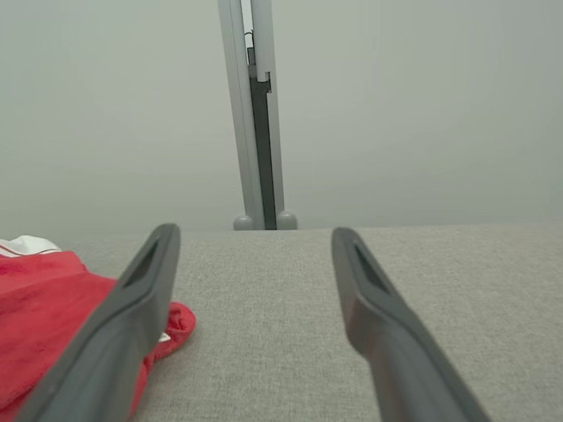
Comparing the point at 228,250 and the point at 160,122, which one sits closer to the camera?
the point at 228,250

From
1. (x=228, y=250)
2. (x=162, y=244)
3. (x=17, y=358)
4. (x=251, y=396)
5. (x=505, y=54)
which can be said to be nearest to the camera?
(x=162, y=244)

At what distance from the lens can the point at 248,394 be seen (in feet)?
0.728

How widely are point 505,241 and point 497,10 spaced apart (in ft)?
1.280

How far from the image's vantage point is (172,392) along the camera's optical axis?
22.5 centimetres

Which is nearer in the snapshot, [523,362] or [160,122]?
[523,362]

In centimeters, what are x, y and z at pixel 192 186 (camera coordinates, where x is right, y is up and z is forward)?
(-16.6, 4.6, 71.5)

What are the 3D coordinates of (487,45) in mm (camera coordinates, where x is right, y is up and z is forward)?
(308, 248, 596)

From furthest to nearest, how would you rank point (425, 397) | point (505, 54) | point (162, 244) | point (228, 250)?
point (505, 54) → point (228, 250) → point (162, 244) → point (425, 397)

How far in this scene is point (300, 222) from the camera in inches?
29.23

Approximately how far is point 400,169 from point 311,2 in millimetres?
305

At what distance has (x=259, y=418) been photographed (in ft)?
0.682

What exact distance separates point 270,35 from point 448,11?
0.866 feet

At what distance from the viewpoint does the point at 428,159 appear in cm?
67.3

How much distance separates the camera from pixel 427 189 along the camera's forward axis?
695 mm

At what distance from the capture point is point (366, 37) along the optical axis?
1.978 feet

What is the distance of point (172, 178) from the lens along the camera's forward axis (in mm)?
711

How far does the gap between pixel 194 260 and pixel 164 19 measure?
1.413 feet

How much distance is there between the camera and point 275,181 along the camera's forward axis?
2.346 ft

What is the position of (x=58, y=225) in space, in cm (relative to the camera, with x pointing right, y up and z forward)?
(-45.4, -3.0, 76.5)

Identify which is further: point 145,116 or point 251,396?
point 145,116

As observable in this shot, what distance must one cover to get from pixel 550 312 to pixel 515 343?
48mm

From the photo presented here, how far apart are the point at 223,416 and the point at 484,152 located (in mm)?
619
